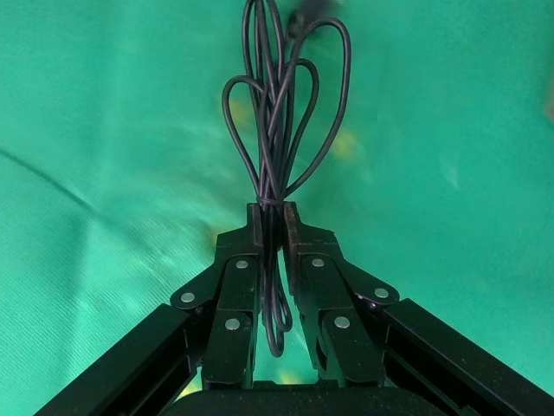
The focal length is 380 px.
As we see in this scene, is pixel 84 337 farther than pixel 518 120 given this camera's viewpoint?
No

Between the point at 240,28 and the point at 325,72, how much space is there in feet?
0.160

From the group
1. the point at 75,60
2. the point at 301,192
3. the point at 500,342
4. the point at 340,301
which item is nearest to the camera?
the point at 340,301

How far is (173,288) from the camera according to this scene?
0.613 ft

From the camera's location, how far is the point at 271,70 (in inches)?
5.71

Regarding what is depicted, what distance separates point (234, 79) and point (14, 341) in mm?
156

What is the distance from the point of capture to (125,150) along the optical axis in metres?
0.165

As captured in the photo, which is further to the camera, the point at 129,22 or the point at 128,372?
the point at 129,22

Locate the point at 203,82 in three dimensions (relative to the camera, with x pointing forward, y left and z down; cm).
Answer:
(17.2, 3.4, -5.7)

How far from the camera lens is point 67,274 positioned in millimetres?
166

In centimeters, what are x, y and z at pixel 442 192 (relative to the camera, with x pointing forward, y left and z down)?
(23.9, -10.1, -0.9)

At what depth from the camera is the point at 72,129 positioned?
15.5cm

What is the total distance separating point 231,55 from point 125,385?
0.483ft

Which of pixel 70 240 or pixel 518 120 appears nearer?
pixel 70 240

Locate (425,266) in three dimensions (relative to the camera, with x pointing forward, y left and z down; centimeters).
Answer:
(24.6, -9.3, 3.7)

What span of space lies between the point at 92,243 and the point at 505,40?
257 mm

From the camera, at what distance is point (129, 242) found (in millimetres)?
174

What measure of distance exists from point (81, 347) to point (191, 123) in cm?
12.0

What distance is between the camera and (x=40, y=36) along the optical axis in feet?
0.473

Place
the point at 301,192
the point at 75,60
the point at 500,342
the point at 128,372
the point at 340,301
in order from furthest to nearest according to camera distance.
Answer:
the point at 500,342
the point at 301,192
the point at 75,60
the point at 340,301
the point at 128,372

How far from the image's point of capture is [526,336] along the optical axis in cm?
29.5

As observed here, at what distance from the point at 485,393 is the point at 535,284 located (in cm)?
25.9

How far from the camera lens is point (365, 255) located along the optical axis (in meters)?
0.227
